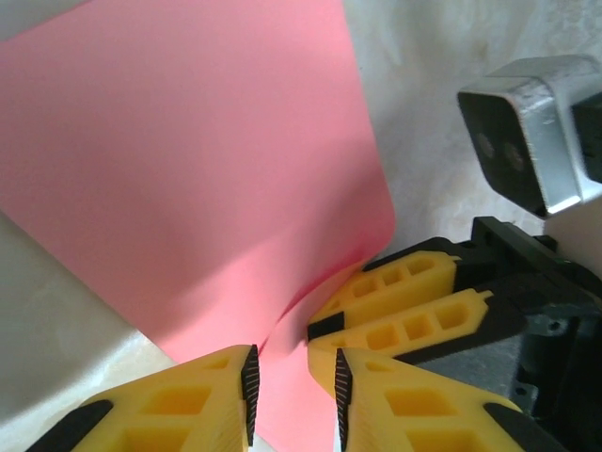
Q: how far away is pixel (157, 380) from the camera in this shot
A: ~7.1 cm
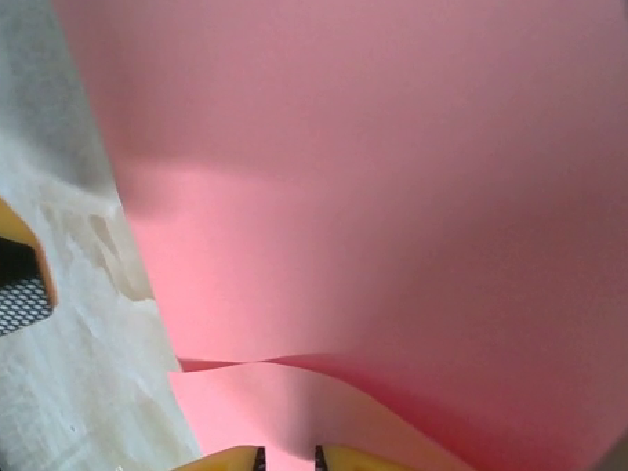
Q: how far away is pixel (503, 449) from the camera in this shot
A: ~6.7 cm
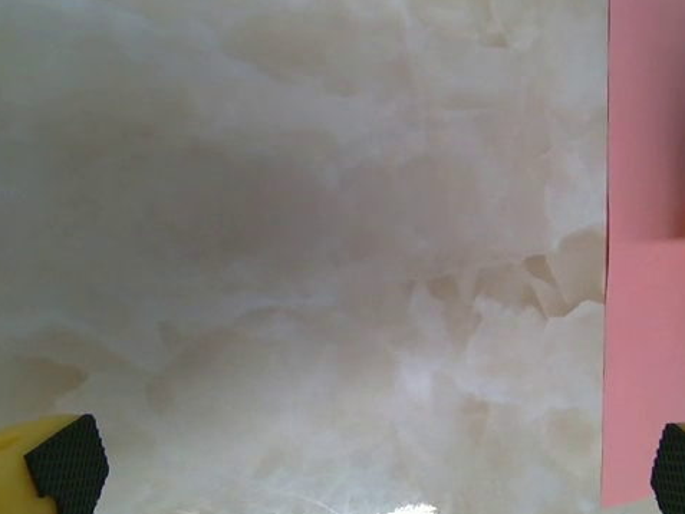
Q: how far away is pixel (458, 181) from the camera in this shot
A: ~15.9 cm
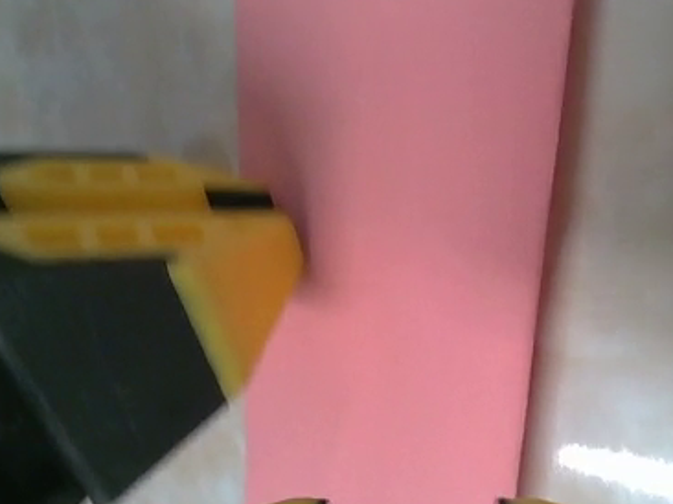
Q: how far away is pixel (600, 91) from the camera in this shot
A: ~11.4 cm
